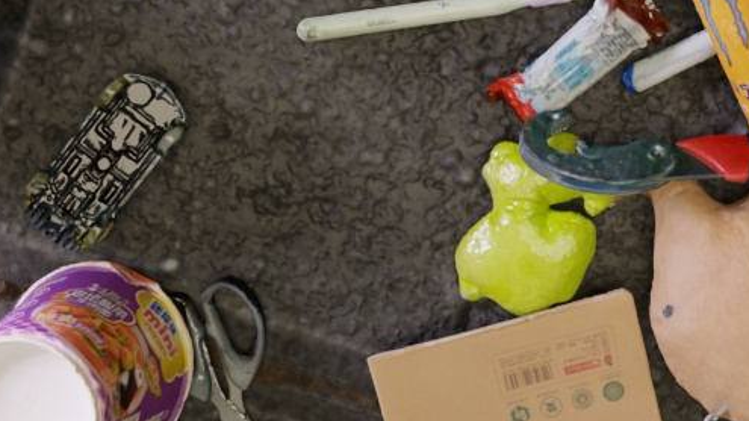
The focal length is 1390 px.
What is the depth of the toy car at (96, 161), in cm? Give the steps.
Endpoints: (167, 83), (46, 236)
True span ≈ 10.6 cm
Span in pixels = √((167 − 46)² + (236 − 83)²) = 195 px
Depth = focal length × true span / span in pixels = 1390 × 10.6 / 195 = 75.6 cm
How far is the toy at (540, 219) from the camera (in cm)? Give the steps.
Endpoints: (519, 145), (463, 298)
True span ≈ 8.9 cm
Span in pixels = √((519 − 463)² + (298 − 145)²) = 163 px
Depth = focal length × true span / span in pixels = 1390 × 8.9 / 163 = 75.9 cm
